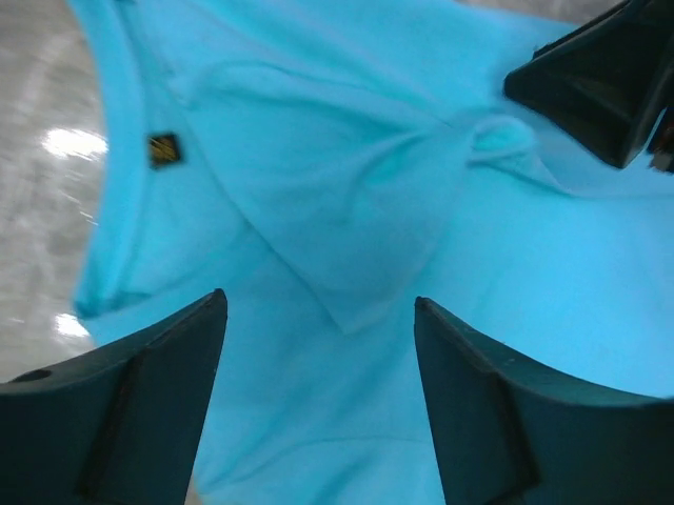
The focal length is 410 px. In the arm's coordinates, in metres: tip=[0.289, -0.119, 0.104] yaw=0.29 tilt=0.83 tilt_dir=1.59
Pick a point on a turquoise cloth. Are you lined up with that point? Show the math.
Turquoise cloth: at (361, 173)
Where the gripper would land, going straight down: (281, 271)
Error right in the image: about 0.044 m
Error up in the image: about 0.057 m
Image right, in the arm's axes = (cos(yaw), sin(yaw)) = (cos(0.29), sin(0.29)) = (0.958, 0.286)
Image up, in the arm's axes = (-sin(yaw), cos(yaw)) = (-0.286, 0.958)
Move = error right * image right + error up * image up = 0.044 * (0.958, 0.286) + 0.057 * (-0.286, 0.958) = (0.026, 0.067) m
Target = tip + move = (0.289, -0.119) + (0.026, 0.067) = (0.315, -0.052) m
Length of the move = sqrt(0.026^2 + 0.067^2) = 0.072 m
Lined up (within 0.02 m)? 0.072 >= 0.02, so no
